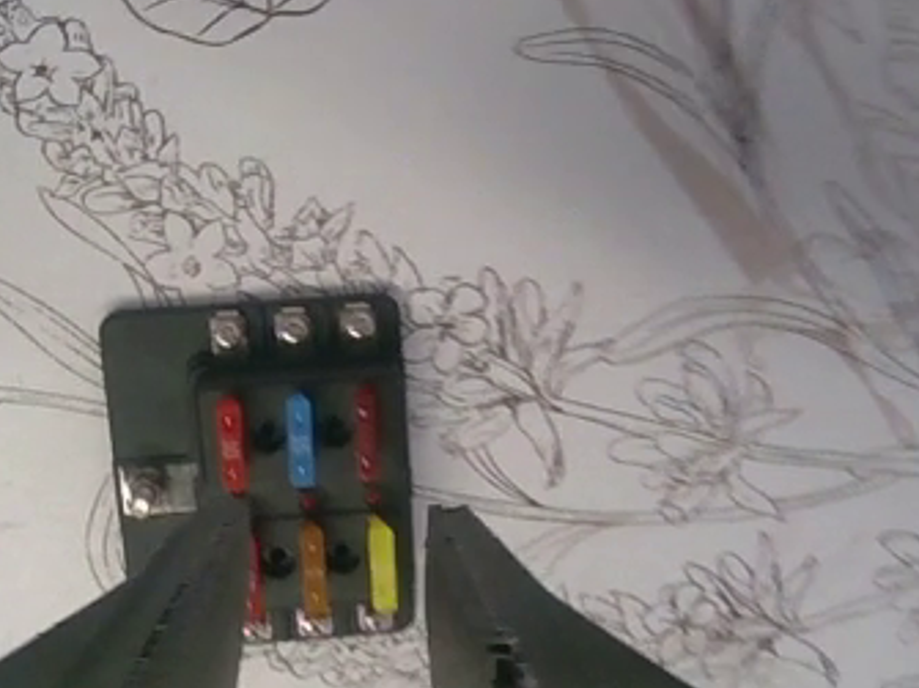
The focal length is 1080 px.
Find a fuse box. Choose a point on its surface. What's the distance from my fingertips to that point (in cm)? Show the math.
Where the fingertips would meet: at (310, 531), depth ~ 14.9 cm
Fuse box: at (267, 401), depth ~ 24.4 cm
Forward = object depth - fingertip depth = 24.4 - 14.9 = 9.5 cm
Right of the fingertips ~ -1.3 cm
Down from the fingertips ~ -1.8 cm
Total distance = sqrt(forward**2 + right**2 + down**2) = sqrt(9.5**2 + (-1.3)**2 + (-1.8)**2) = 9.8 cm
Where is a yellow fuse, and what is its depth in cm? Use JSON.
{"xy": [382, 544], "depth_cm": 24.3}
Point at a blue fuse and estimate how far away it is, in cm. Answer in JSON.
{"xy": [303, 461], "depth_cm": 24.0}
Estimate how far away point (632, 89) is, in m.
0.249
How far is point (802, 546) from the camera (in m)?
0.277
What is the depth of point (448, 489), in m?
0.269
